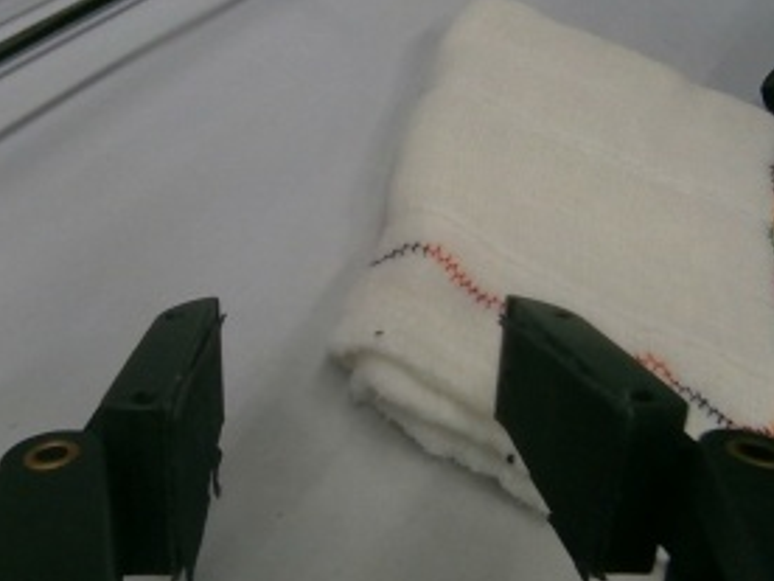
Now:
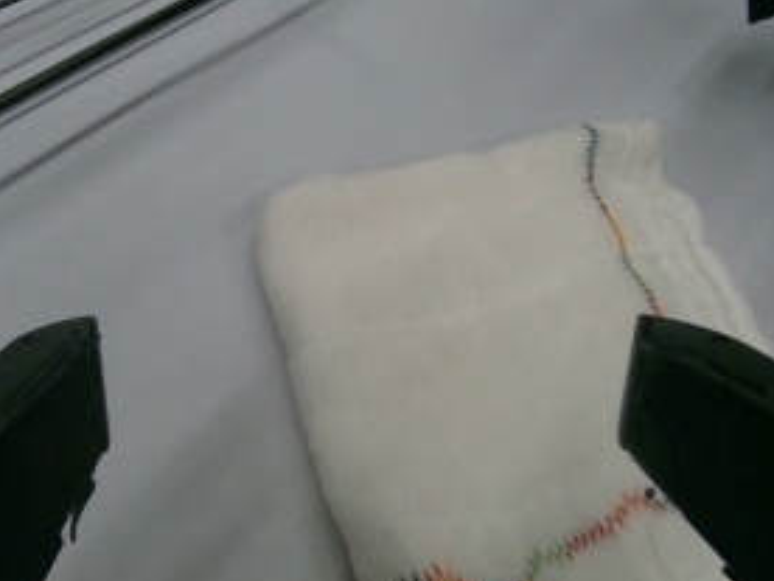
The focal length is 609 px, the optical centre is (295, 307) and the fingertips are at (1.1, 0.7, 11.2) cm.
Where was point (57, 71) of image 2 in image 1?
[11, 46]
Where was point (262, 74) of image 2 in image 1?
[236, 43]
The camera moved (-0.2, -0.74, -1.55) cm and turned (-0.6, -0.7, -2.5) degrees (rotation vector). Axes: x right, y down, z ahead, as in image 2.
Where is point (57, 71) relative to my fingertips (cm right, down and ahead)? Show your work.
Same point in image 1: (11, 46)
Lens distortion: small
Corrected for the turn = (11, 46) rotated by (0.6, 0.7, 2.5) degrees = (30, 28)
Disparity in y = 28 - 71 = -43 px
Pixels from centre = 28 - 307 = -279 px
Depth = (focal length * move down - pixels from centre * move ahead) / disparity = (609 * (-0.74) - (-279) * (-1.55)) / (-43) = (-450.66 - 432.45) / (-43) = -883.11 / (-43) = 20.5 cm
Right of the camera = (x - centre x) * depth / focal length = (57 - 295) * 20.5 / 609 = -8.0 cm
Down from the camera = (y - centre y) * depth / focal length = (71 - 307) * 20.5 / 609 = -7.9 cm
Offset = (right, down, depth) - fingertips = (-8.0, -7.9, 20.5) - (1.1, 0.7, 11.2) = (-9.1, -8.6, 9.3) cm
Between the fingers? no
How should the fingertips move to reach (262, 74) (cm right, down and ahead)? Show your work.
Same point in image 1: (236, 43)
Lens distortion: small
Corrected for the turn = (236, 43) rotated by (0.6, 0.7, 2.5) degrees = (255, 33)
Disparity in y = 33 - 74 = -41 px
Pixels from centre = 33 - 307 = -274 px
Depth = (focal length * move down - pixels from centre * move ahead) / disparity = (609 * (-0.74) - (-274) * (-1.55)) / (-41) = (-450.66 - 424.7) / (-41) = -875.36 / (-41) = 21.4 cm
Right of the camera = (x - centre x) * depth / focal length = (262 - 295) * 21.4 / 609 = -1.2 cm
Down from the camera = (y - centre y) * depth / focal length = (74 - 307) * 21.4 / 609 = -8.2 cm
Offset = (right, down, depth) - fingertips = (-1.2, -8.2, 21.4) - (1.1, 0.7, 11.2) = (-2.3, -8.9, 10.2) cm
Between the fingers? no
